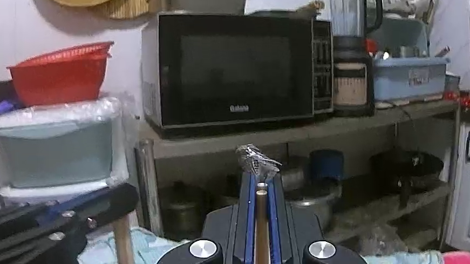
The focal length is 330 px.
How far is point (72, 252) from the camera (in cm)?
11.6
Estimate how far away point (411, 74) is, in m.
1.098
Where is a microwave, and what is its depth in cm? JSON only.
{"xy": [210, 72], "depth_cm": 73.7}
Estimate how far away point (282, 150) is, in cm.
124.2
